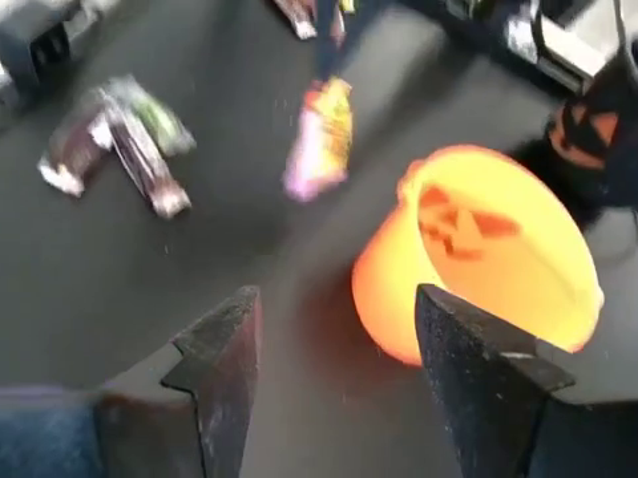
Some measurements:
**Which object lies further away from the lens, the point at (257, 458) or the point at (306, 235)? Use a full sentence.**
Of the point at (257, 458) and the point at (306, 235), the camera is farther from the point at (306, 235).

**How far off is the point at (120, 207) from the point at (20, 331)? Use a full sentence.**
The real-world distance between the point at (20, 331) and the point at (120, 207) is approximately 105 millimetres.

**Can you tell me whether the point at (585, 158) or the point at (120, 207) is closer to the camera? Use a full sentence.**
Depth-wise, of the point at (585, 158) and the point at (120, 207), the nearer is the point at (120, 207).

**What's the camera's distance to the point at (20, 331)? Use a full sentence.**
From the look of it, the point at (20, 331) is 253 millimetres from the camera.

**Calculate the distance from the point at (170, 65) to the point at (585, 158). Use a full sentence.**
The point at (170, 65) and the point at (585, 158) are 448 millimetres apart.

